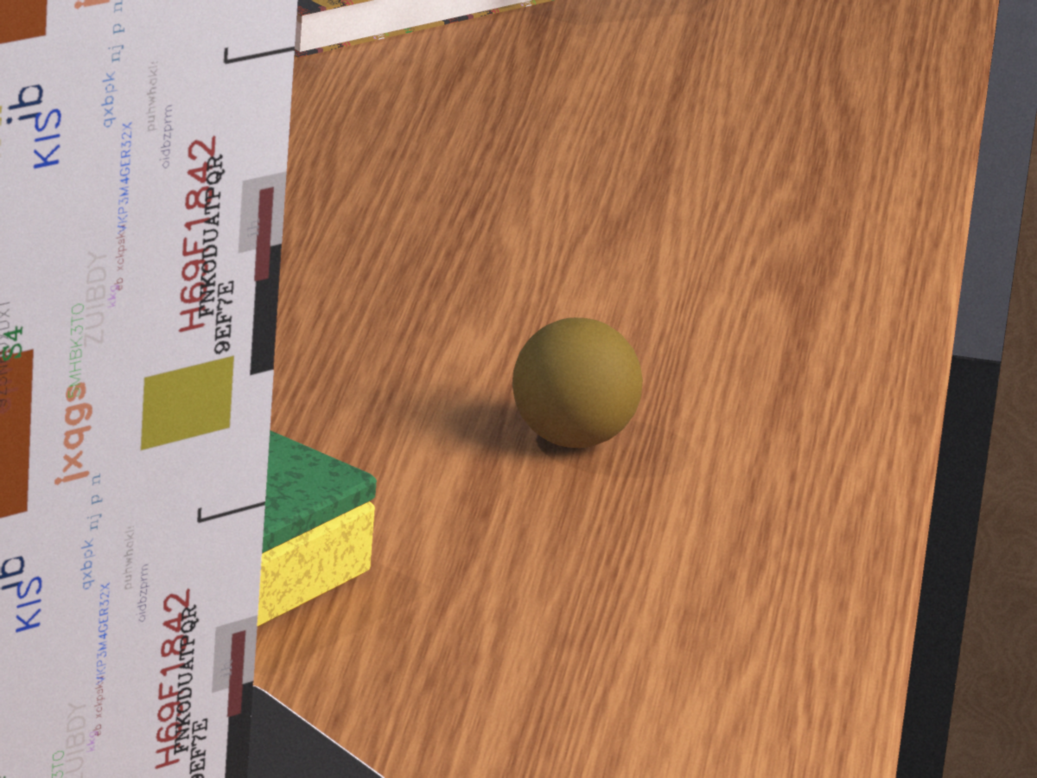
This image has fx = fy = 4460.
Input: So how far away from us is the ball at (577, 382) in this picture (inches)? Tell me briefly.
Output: Measured from the camera, the ball at (577, 382) is 42.8 inches away.
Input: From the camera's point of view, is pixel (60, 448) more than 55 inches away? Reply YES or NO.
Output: NO
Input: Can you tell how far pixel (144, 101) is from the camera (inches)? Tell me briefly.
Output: The camera is separated from pixel (144, 101) by 27.3 inches.
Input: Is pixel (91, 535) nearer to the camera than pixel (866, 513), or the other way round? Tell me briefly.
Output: Depth-wise, of pixel (866, 513) and pixel (91, 535), the nearer is pixel (91, 535).
